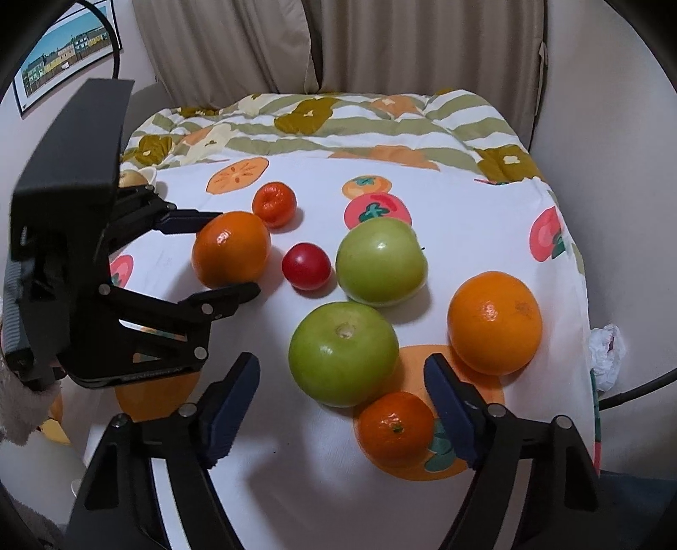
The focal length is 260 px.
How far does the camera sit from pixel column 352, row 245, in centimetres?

14.5

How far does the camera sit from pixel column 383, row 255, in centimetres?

13.4

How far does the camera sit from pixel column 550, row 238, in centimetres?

15.5

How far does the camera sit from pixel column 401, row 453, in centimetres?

9.6

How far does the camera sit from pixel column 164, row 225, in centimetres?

14.7

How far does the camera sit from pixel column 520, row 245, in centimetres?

18.0

